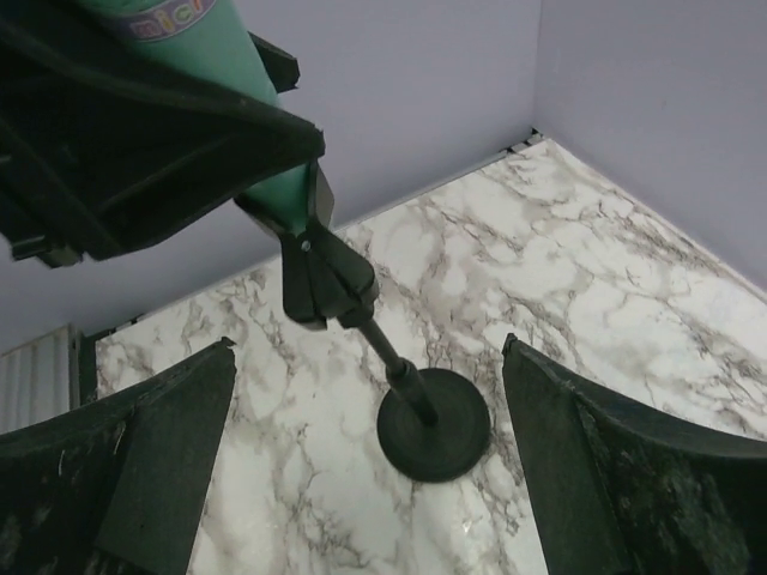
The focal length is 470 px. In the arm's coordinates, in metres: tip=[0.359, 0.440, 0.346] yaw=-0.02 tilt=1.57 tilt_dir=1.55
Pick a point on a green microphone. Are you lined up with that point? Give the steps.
Green microphone: pixel (195, 36)
Going straight down, the gripper lands at: (433, 557)
Gap right in the picture ≈ -0.035 m
Gap up in the picture ≈ 0.054 m
Picture right, in the arm's axes = (cos(yaw), sin(yaw)) = (cos(-0.02), sin(-0.02)) = (1.000, -0.020)
Picture up, in the arm's axes = (-sin(yaw), cos(yaw)) = (0.020, 1.000)
Move = gap right * picture right + gap up * picture up = -0.035 * (1.000, -0.020) + 0.054 * (0.020, 1.000) = (-0.034, 0.055) m
Goal = tip + move = (0.359, 0.440) + (-0.034, 0.055) = (0.325, 0.495) m
Distance to move = sqrt((-0.034)^2 + 0.055^2) = 0.065 m
Lined up (within 0.02 m)? 0.065 >= 0.02, so no
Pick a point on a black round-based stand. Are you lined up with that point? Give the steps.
Black round-based stand: pixel (433, 454)
Going straight down, the gripper lands at: (433, 557)
Gap right in the picture ≈ 0.007 m
Gap up in the picture ≈ 0.082 m
Picture right, in the arm's axes = (cos(yaw), sin(yaw)) = (cos(-0.02), sin(-0.02)) = (1.000, -0.020)
Picture up, in the arm's axes = (-sin(yaw), cos(yaw)) = (0.020, 1.000)
Move = gap right * picture right + gap up * picture up = 0.007 * (1.000, -0.020) + 0.082 * (0.020, 1.000) = (0.009, 0.082) m
Goal = tip + move = (0.359, 0.440) + (0.009, 0.082) = (0.368, 0.522) m
Distance to move = sqrt(0.009^2 + 0.082^2) = 0.082 m
Lined up (within 0.02 m)? 0.082 >= 0.02, so no
